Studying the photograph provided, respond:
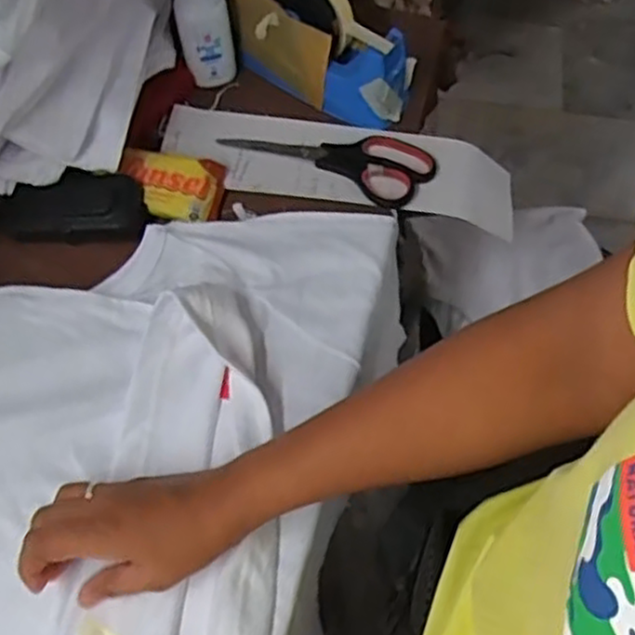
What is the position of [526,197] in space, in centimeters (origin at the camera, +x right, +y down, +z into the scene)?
(46.9, -26.9, 158.8)

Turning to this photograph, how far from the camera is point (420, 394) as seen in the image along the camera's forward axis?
0.39 metres

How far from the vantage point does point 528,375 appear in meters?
0.35

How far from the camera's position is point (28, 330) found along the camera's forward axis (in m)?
0.52

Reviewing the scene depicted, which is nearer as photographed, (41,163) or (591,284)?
(591,284)

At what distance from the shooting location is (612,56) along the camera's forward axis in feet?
5.67

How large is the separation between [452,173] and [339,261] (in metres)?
0.14

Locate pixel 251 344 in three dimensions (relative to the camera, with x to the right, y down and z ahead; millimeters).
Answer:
(-47, 19, 514)

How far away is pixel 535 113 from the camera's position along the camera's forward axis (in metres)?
1.66

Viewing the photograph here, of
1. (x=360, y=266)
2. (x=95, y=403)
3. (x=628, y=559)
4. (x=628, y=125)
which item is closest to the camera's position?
(x=628, y=559)

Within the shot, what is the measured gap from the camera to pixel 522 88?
1688mm

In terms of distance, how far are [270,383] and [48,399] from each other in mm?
154

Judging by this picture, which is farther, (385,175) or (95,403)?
(385,175)

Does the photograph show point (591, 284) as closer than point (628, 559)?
No

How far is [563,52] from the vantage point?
67.96 inches

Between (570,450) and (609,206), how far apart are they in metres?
1.32

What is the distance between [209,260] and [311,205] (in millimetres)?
97

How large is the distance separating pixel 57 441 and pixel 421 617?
10.80 inches

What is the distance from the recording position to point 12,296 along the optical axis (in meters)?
0.53

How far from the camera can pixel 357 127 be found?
0.62 metres

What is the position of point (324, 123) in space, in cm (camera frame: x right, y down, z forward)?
(0.7, -17.2, 63.0)

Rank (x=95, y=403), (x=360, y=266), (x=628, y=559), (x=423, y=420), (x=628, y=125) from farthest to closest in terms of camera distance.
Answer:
(x=628, y=125) > (x=360, y=266) > (x=95, y=403) > (x=423, y=420) > (x=628, y=559)

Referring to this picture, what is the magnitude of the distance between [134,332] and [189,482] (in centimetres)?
13.7
